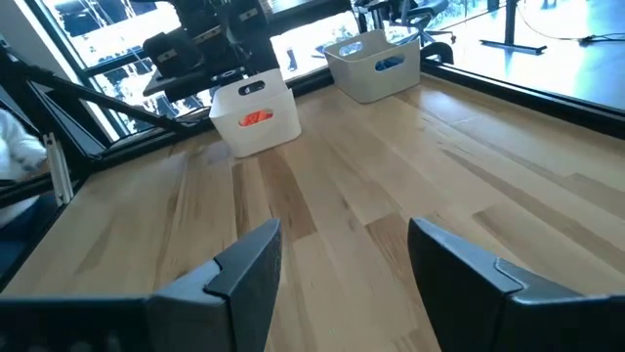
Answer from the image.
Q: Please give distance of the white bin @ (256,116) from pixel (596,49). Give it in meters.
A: 2.983 meters
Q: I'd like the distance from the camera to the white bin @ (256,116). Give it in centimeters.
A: 49.7 centimeters
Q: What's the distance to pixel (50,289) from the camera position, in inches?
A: 14.7 inches
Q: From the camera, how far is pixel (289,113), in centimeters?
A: 50.8 centimeters
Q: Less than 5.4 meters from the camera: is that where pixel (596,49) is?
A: Yes
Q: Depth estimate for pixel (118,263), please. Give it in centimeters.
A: 37.7 centimeters
